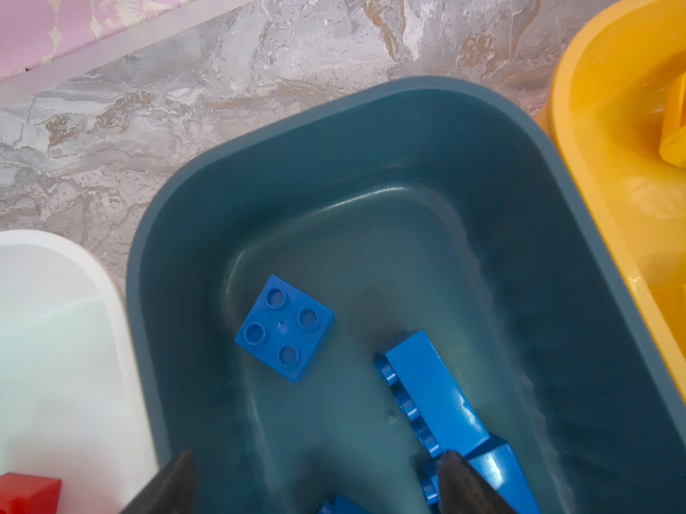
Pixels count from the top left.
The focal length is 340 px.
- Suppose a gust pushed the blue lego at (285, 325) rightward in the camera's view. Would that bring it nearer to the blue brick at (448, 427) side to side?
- Yes.
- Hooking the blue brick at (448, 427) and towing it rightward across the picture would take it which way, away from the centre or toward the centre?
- Away from the centre.
